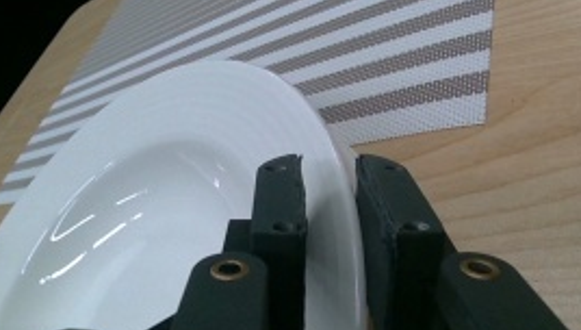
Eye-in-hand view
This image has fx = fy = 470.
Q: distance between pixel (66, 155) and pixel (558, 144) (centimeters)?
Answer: 19.7 centimeters
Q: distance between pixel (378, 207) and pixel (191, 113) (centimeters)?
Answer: 10.7 centimeters
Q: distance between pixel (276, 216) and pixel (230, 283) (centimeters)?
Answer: 1.7 centimeters
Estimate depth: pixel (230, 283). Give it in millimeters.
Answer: 65 millimeters
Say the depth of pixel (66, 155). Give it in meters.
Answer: 0.213 meters
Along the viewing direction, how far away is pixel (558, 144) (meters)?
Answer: 0.150 meters
